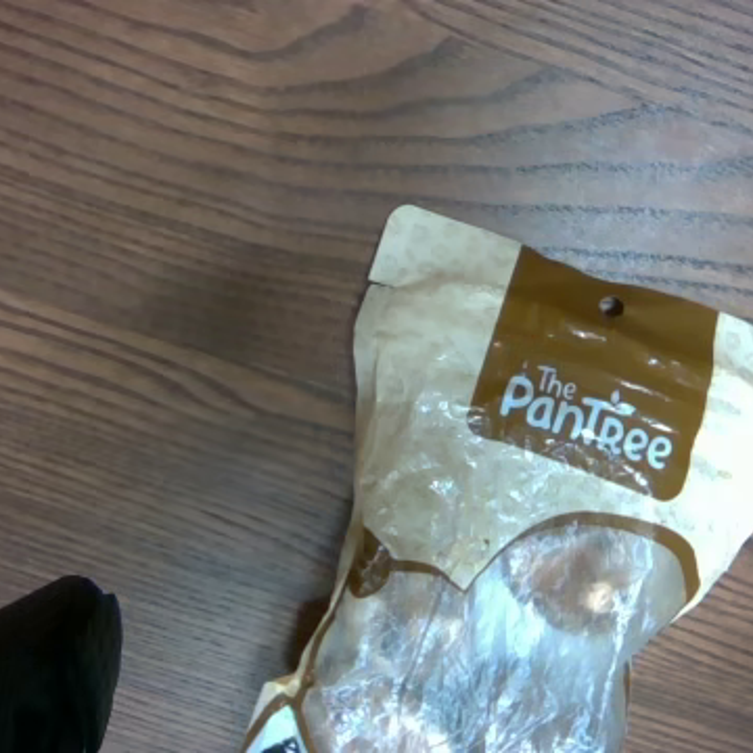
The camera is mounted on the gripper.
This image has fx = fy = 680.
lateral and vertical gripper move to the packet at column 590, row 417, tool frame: 4.8 centimeters to the right, 2.9 centimeters down
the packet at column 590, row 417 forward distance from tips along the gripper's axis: 10.9 centimeters
